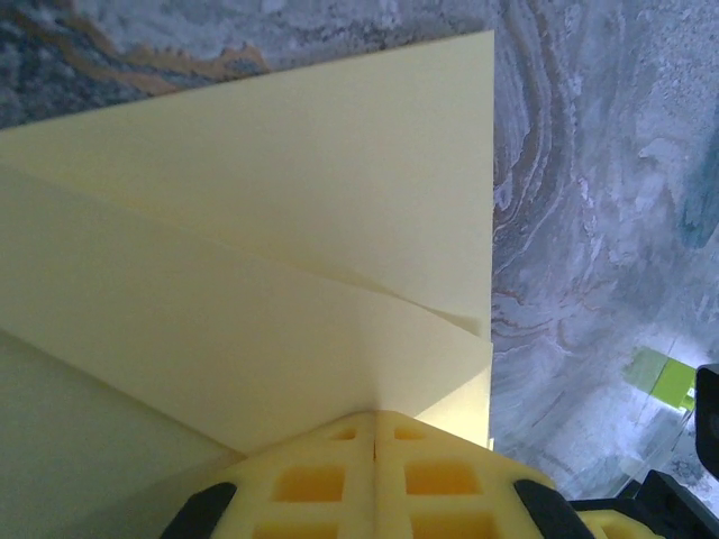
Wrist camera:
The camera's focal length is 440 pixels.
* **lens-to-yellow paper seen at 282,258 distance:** 67mm.
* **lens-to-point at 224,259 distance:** 60mm.
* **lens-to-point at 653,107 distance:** 135mm.
